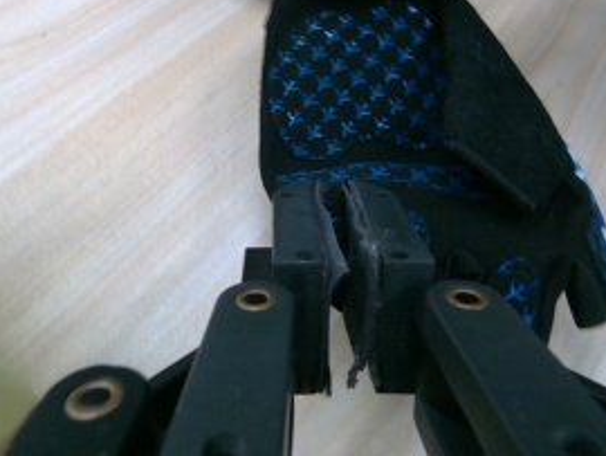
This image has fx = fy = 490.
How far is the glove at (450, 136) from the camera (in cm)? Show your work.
Actual span: about 8.9 cm
Endpoints: (267, 41), (599, 215)
Apparent span = sqrt((599 - 267)^2 + (215 - 41)^2) = 375 px
Depth = focal length * actual span / apparent span = 490 * 8.9 / 375 = 11.6 cm
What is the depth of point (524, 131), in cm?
9.6
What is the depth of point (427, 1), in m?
0.131
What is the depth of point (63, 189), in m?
0.162
